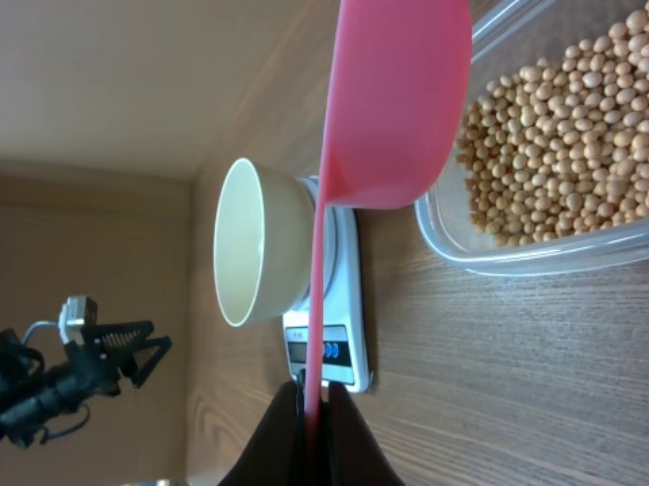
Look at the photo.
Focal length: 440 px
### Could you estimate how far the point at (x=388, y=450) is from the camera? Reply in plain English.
From the lens, the point at (x=388, y=450) is about 37 centimetres away.

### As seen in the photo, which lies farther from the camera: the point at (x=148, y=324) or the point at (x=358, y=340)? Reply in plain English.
Of the point at (x=148, y=324) and the point at (x=358, y=340), the one with the larger depth is the point at (x=148, y=324).

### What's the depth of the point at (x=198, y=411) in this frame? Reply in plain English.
As far as I can tell, the point at (x=198, y=411) is 99 centimetres from the camera.

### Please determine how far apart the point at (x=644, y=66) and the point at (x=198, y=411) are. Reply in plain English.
The actual distance between the point at (x=644, y=66) and the point at (x=198, y=411) is close to 102 centimetres.

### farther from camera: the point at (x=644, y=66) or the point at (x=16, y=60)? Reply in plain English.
Between the point at (x=644, y=66) and the point at (x=16, y=60), the object deeper in the scene is the point at (x=16, y=60).

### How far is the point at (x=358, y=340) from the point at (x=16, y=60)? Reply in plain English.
The estimated distance from the point at (x=16, y=60) to the point at (x=358, y=340) is 68 centimetres.

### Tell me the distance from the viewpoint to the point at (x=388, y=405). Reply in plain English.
The estimated depth of the point at (x=388, y=405) from the camera is 37 centimetres.

